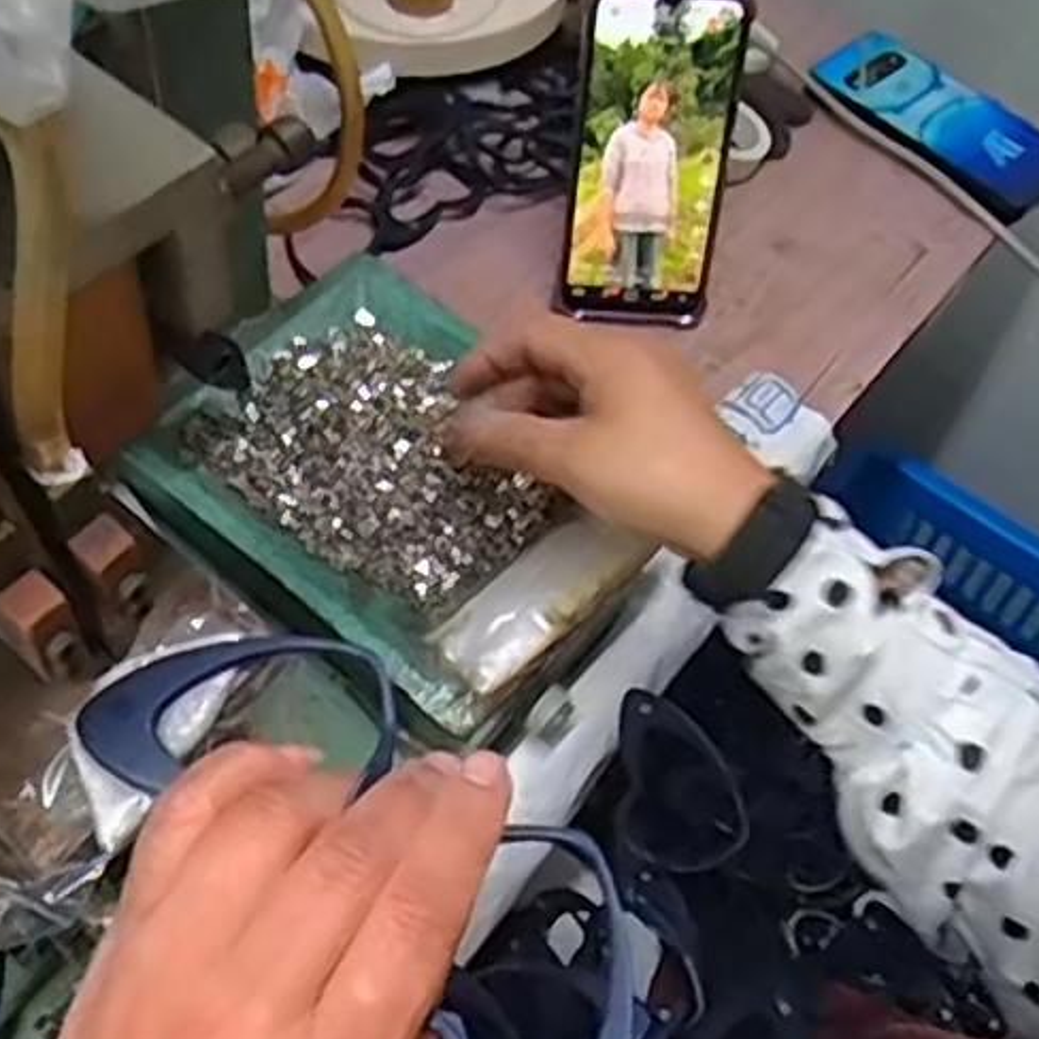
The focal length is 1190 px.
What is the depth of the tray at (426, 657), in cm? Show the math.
Opposite edges: (242, 342), (564, 665)
Actual span ~ 18.6 cm
Span in pixels = sqrt((564 - 242)**2 + (665 - 342)**2) = 456 px
Distance = focal length * actual span / span in pixels = 1190 * 18.6 / 456 = 48.5 cm
